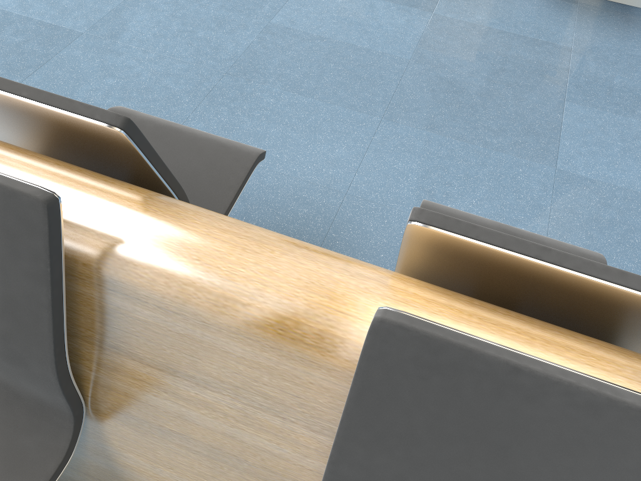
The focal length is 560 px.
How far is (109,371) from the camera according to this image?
997 mm

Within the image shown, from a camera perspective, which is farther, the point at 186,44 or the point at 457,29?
the point at 457,29

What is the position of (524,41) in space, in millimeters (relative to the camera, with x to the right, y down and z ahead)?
(1055, -1029, 2864)

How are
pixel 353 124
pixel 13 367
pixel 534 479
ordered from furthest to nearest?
pixel 353 124, pixel 13 367, pixel 534 479

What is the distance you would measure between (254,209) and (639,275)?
141cm

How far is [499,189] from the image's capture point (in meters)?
2.15

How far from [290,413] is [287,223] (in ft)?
3.65

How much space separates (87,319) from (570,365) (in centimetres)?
77

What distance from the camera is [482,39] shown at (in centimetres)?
285

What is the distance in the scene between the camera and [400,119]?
2.38m

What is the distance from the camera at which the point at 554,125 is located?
243 cm

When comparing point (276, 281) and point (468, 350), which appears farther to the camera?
point (276, 281)

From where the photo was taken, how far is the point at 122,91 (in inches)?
93.1

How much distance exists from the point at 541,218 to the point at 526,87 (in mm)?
843

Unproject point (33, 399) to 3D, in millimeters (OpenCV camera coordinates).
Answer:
(-538, 298, 1041)

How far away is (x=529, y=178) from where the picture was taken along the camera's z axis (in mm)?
2199

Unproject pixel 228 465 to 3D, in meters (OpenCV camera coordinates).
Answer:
(-0.17, 0.41, 1.02)

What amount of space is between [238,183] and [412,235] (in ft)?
2.50

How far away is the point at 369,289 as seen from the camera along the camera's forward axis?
844mm

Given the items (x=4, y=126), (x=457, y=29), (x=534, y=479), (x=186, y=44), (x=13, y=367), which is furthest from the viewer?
(x=457, y=29)

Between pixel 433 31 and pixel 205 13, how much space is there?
117 cm

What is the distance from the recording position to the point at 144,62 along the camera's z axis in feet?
8.22

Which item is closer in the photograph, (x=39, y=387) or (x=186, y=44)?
(x=39, y=387)
